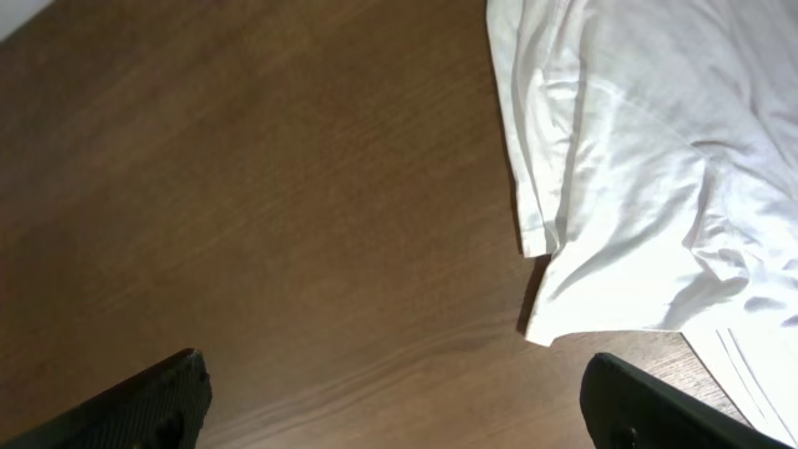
How far left or right, up or down, and forward or back must the fingertips move to reach the white cloth located at x=650, y=85? (in centimeters)
Right 17.8 cm / up 4.2 cm / forward 22.7 cm
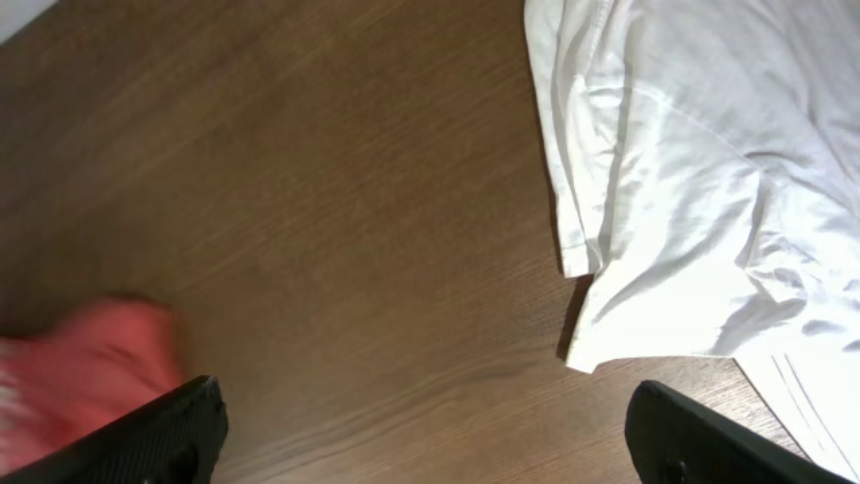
How far left or right, up or down, and forward or back must the fingertips move to reach the white cloth located at x=700, y=100? (in centimeters)
Right 17.8 cm / up 3.7 cm / forward 22.5 cm
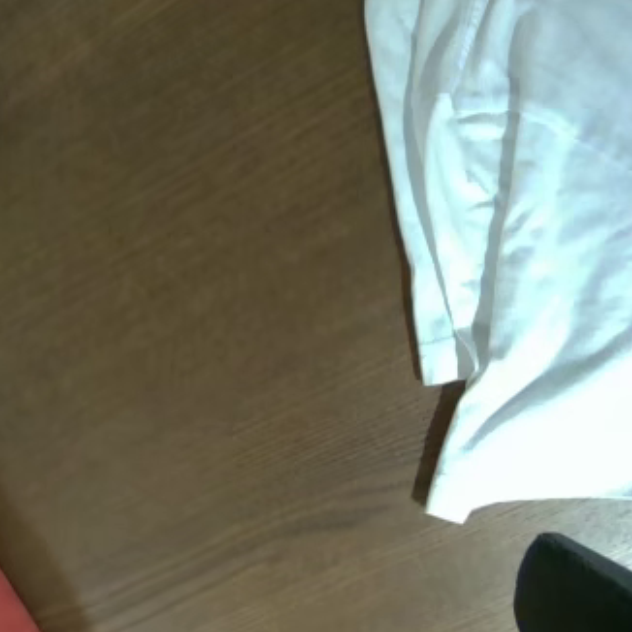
How far left or right, up or down, and forward or back must the fingertips move to reach the white cloth located at x=617, y=119? (in centimeters)
Right 17.6 cm / up 4.1 cm / forward 22.8 cm
